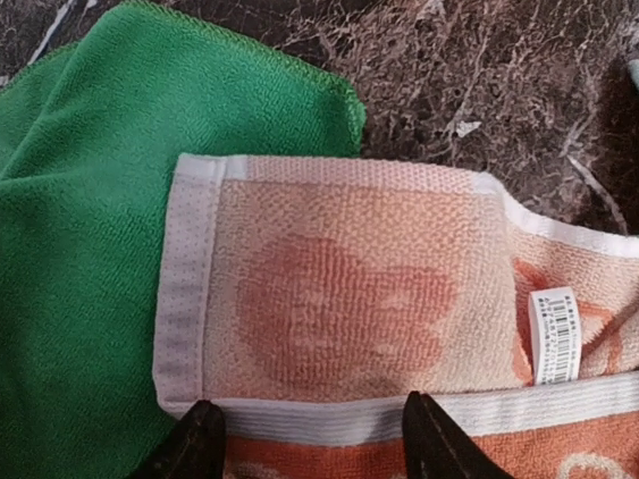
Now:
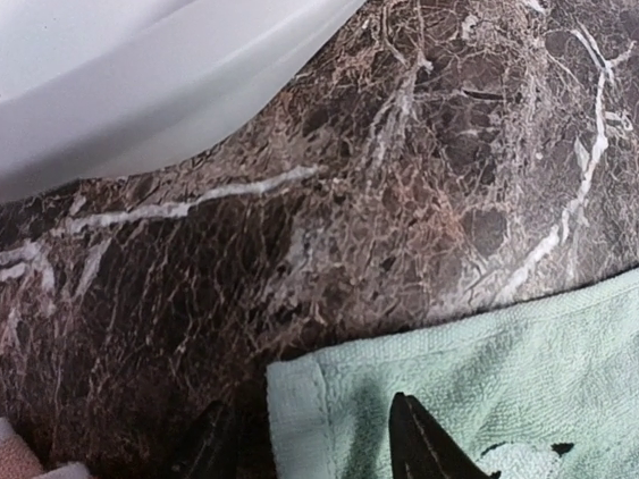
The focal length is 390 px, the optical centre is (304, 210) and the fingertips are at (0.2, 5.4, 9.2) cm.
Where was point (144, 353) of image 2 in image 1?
[558, 41]
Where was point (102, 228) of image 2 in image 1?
out of view
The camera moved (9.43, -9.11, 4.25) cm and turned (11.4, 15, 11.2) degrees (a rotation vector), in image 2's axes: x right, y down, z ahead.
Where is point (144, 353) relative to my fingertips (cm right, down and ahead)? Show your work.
In image 1: (558, 41)
Lens distortion: too large to triangulate
Depth ≈ 10.0 cm
Right of the camera ≈ -4.6 cm
Down from the camera ≈ 4.1 cm
From the fingertips = (right, down, depth) − fingertips = (-4.6, 4.1, 10.0) − (0.2, 5.4, 9.2) = (-4.8, -1.3, 0.8) cm
Is that point where the fingertips would close? maybe
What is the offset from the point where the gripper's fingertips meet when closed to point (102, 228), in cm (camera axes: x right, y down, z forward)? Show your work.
In image 1: out of view, so can't triangulate
Depth ≈ 10.6 cm
Right of the camera ≈ -6.0 cm
Down from the camera ≈ 0.6 cm
From the fingertips = (right, down, depth) − fingertips = (-6.0, 0.6, 10.6) − (0.2, 5.4, 9.2) = (-6.2, -4.8, 1.4) cm
Is that point where the fingertips would close? no
